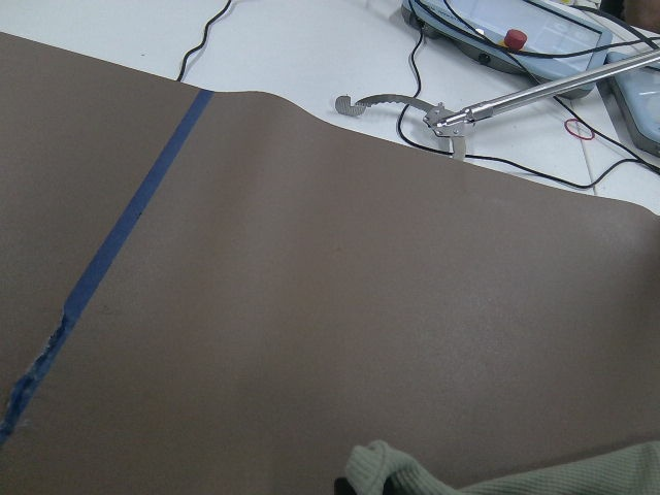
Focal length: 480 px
Tell me the distance from the camera to the spot at (556, 168).

About 57.0 centimeters

How far off is the spot at (408, 183) from whoever took this picture?

About 33.9 centimeters

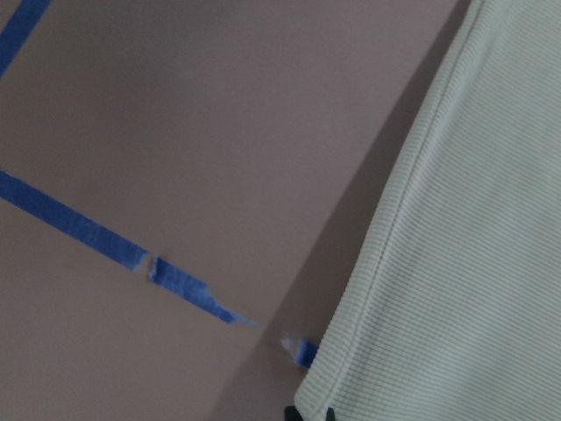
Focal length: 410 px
Tell me the distance from the camera to the spot at (210, 81).

About 18.7 centimeters

How far off is the spot at (372, 342) from whoever took this picture?

About 17.8 centimeters

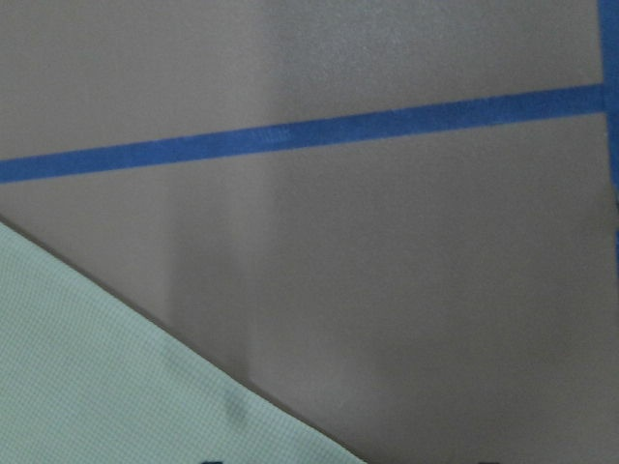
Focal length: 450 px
Tell me the distance from the camera to the spot at (131, 85).

About 18.3 centimeters

How far off is the spot at (376, 58) from whoever took this picture?

About 16.6 centimeters

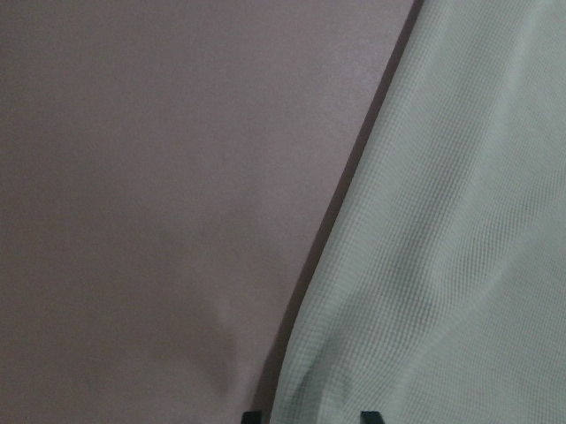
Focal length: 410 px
Tell me the distance from the camera to the spot at (31, 144).

About 14.5 centimeters

How far off is the spot at (291, 215) from whoever took this picture?

About 18.2 centimeters

